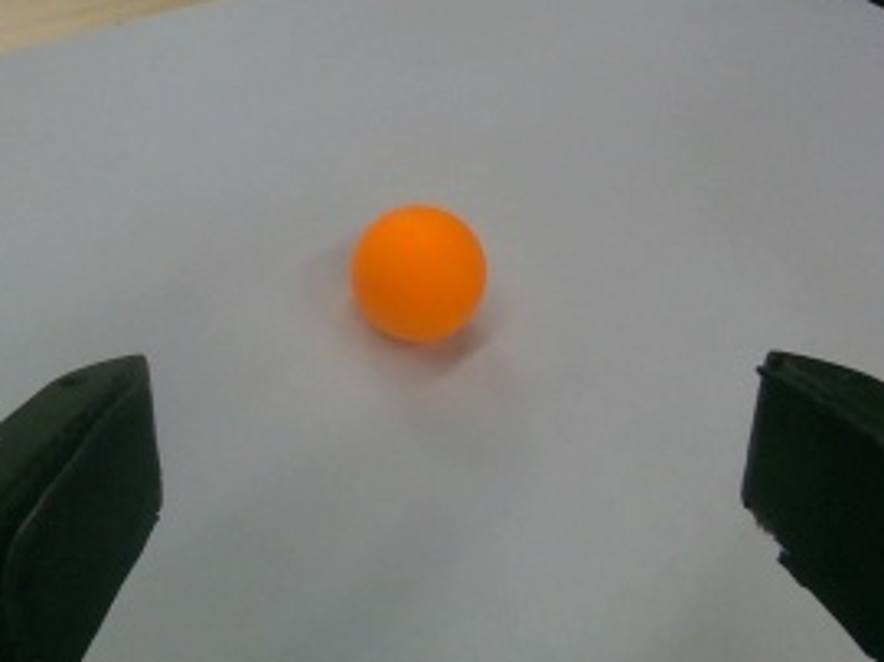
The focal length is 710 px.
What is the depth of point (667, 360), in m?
0.229
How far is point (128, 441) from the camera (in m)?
0.085
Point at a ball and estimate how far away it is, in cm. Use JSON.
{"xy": [419, 275], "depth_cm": 19.5}
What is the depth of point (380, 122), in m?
0.285
